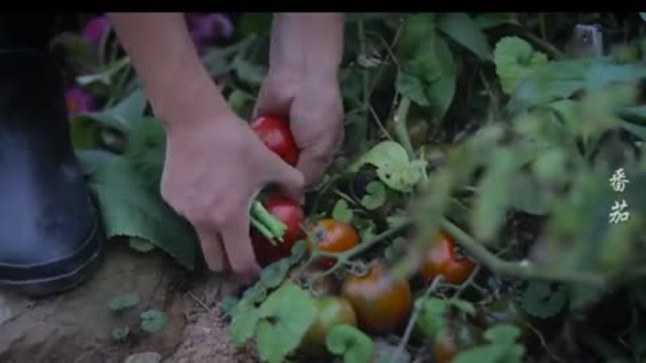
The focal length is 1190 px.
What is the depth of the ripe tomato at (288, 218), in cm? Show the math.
Edge pixels: (275, 194), (275, 261)
True span ≈ 7.6 cm
Span in the image = 261 - 194 = 67 px
Depth = focal length × true span / span in the image = 1190 × 7.6 / 67 = 135.0 cm
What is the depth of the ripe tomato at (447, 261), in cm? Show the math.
Edge pixels: (451, 237), (427, 281)
True span ≈ 5.3 cm
Span in the image = √((451 - 427)² + (281 - 237)²) = 50 px
Depth = focal length × true span / span in the image = 1190 × 5.3 / 50 = 126.1 cm
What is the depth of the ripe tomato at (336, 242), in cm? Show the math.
Edge pixels: (316, 262), (356, 230)
True span ≈ 5.5 cm
Span in the image = √((356 - 316)² + (262 - 230)²) = 51 px
Depth = focal length × true span / span in the image = 1190 × 5.5 / 51 = 128.3 cm
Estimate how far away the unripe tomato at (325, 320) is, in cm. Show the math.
Edge pixels: (340, 296), (319, 355)
True span ≈ 6.3 cm
Span in the image = √((340 - 319)² + (355 - 296)²) = 63 px
Depth = focal length × true span / span in the image = 1190 × 6.3 / 63 = 119.0 cm
